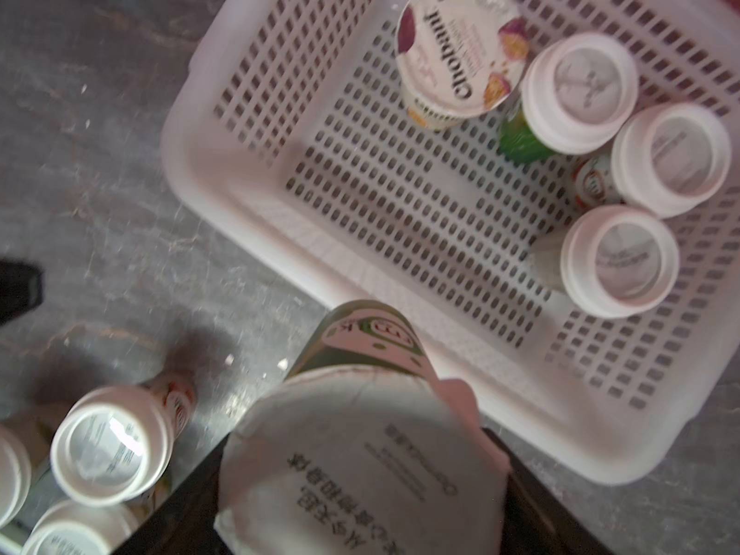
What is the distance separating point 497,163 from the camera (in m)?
0.287

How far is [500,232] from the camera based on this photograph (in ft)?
0.951

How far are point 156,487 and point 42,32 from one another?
38.4 centimetres

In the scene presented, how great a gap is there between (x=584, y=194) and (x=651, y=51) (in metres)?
0.094

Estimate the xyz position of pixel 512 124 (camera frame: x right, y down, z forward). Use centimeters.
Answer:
(11.3, -11.4, 25.3)

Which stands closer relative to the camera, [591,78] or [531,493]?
[531,493]

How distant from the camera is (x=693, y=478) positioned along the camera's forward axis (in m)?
0.317

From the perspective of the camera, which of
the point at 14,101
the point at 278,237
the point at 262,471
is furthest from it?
the point at 14,101

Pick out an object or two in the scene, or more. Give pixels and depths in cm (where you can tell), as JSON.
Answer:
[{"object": "Chobani cup", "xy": [459, 57], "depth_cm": 22.7}, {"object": "held cup", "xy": [363, 423]}]

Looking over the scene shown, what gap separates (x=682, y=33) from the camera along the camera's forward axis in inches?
8.07

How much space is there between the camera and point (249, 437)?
64 millimetres

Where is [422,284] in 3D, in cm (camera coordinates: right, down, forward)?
(4.7, 0.6, 28.5)

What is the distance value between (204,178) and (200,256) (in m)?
0.116

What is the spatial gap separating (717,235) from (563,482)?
230 millimetres

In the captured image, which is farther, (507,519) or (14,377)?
(14,377)

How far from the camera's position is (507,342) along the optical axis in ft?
0.967

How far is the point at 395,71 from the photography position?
0.280 metres

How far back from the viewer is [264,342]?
0.922ft
